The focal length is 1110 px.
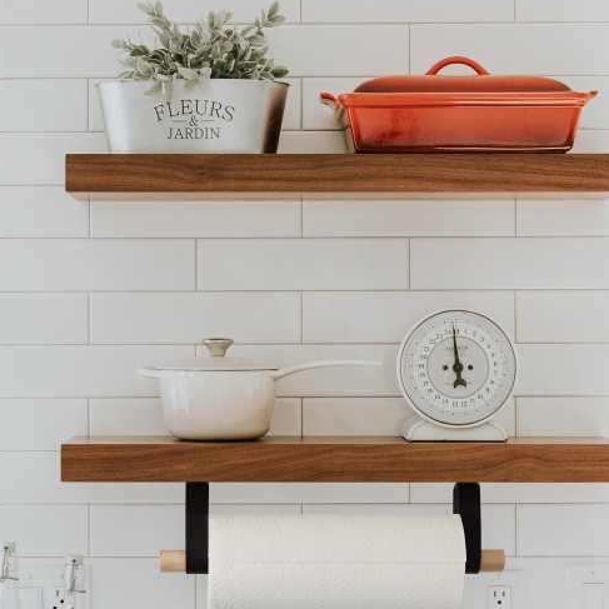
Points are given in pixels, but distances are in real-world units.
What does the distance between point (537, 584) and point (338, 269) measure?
55 cm

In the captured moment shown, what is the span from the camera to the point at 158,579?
1614 mm

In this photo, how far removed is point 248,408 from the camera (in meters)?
1.47

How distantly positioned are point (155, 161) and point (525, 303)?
57cm

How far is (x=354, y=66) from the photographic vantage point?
1.64 meters

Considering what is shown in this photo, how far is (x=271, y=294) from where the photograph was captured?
1.64 m

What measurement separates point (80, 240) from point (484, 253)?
0.59 meters

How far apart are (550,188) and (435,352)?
263mm

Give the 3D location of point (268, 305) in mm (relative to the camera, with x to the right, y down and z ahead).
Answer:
(-53, 2, 1636)

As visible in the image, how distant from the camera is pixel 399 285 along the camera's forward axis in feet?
5.35

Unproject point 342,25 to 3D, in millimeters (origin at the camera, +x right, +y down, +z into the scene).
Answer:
(56, -407, 1648)

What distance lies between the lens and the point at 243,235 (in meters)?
1.64

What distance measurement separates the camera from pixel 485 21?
5.38ft

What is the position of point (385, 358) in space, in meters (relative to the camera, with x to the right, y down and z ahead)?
(0.12, 0.08, 1.62)

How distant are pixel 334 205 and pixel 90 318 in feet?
1.29

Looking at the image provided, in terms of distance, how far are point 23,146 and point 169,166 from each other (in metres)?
0.31

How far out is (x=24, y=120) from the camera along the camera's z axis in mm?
1660

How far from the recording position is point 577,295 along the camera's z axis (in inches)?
63.7
